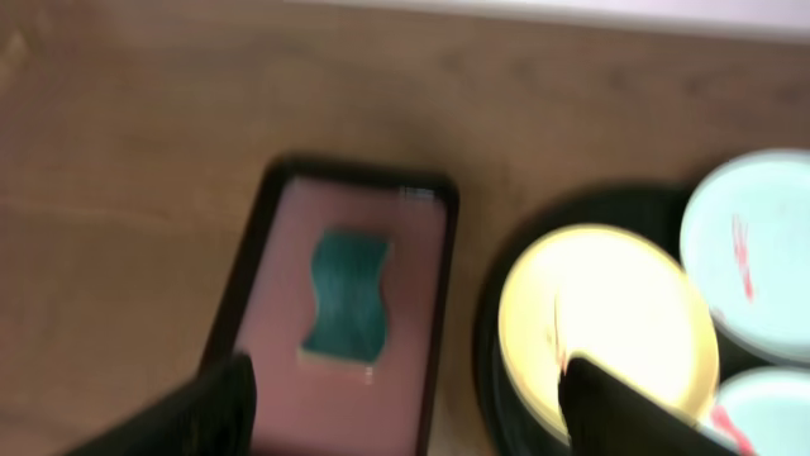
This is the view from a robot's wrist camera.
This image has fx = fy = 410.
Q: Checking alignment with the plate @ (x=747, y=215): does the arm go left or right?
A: right
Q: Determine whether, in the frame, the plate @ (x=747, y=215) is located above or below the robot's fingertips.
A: above
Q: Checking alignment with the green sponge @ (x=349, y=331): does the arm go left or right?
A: left
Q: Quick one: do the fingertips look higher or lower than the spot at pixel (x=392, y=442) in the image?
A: higher
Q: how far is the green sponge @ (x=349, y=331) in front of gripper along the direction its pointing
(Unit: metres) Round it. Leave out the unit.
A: 0.20
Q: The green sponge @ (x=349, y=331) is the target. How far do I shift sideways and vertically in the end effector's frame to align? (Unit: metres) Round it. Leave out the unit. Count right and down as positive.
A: (-0.05, 0.16)
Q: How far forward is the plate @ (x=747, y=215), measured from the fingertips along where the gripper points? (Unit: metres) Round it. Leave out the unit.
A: 0.28
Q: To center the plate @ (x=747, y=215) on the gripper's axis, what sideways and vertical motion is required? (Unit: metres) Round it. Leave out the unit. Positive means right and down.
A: (0.32, 0.09)
